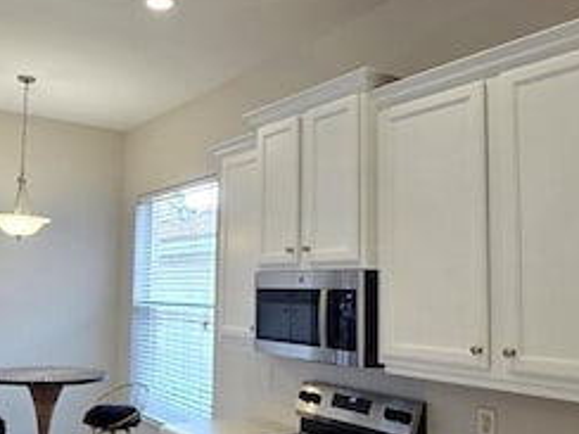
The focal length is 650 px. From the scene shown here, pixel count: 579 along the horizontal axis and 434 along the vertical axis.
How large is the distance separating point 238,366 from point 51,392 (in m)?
1.09

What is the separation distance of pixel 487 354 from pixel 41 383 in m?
2.48

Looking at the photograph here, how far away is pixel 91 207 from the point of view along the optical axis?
5008mm

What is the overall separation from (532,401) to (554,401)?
73 millimetres

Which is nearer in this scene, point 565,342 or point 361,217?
point 565,342

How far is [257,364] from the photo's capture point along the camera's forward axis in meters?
3.51

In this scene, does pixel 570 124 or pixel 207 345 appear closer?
pixel 570 124

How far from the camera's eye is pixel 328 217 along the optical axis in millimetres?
2637

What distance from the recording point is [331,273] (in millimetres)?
2578

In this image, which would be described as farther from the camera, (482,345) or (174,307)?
(174,307)

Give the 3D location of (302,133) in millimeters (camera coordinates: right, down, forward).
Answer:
(42, -347, 2802)

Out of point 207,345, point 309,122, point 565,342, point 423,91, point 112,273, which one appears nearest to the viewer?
point 565,342

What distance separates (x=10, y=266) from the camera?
4.57 meters

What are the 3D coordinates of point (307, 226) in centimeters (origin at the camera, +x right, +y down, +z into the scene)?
(6, 4, 274)

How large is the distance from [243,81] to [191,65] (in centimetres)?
34

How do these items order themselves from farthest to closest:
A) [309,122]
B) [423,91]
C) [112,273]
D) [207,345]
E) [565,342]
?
[112,273]
[207,345]
[309,122]
[423,91]
[565,342]

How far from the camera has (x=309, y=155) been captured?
2.75 metres

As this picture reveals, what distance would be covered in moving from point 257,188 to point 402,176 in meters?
0.88

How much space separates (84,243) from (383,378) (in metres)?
3.01

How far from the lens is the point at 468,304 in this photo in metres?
2.13

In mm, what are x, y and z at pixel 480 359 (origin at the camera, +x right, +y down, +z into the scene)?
(582, 446, 2065)

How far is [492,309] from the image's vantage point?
6.77 feet

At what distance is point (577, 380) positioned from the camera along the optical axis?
1.83m
